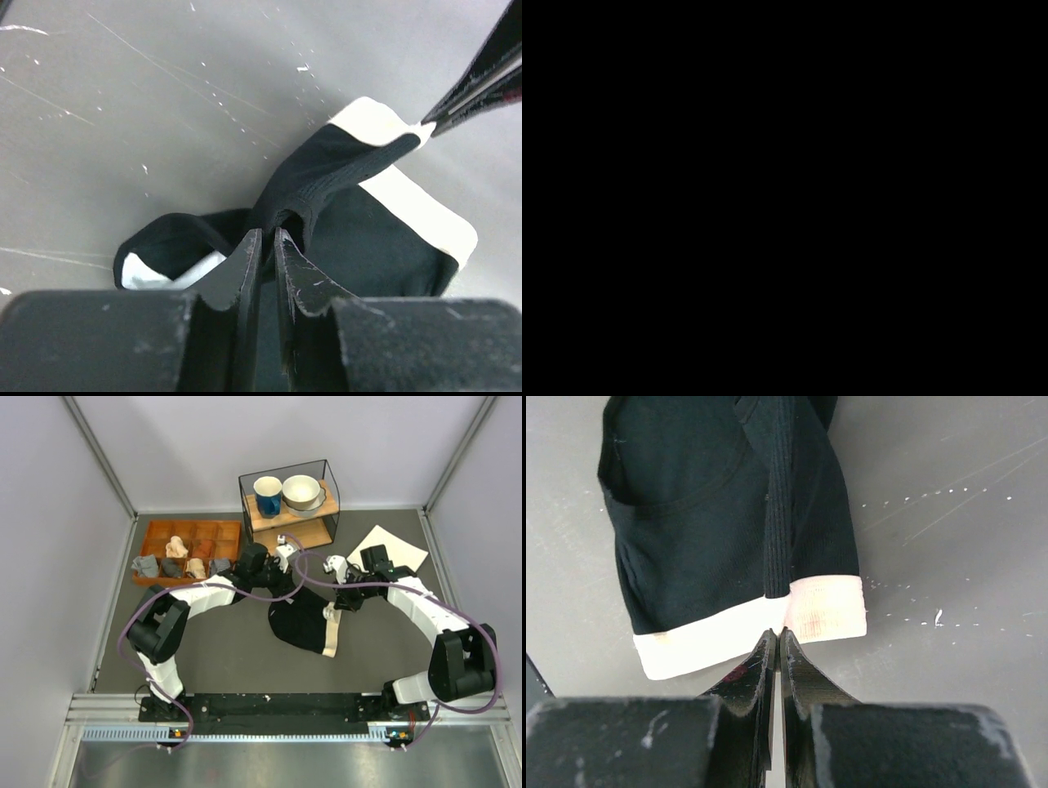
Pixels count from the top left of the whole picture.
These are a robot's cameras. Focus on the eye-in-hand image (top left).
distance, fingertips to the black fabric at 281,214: 1.4cm.
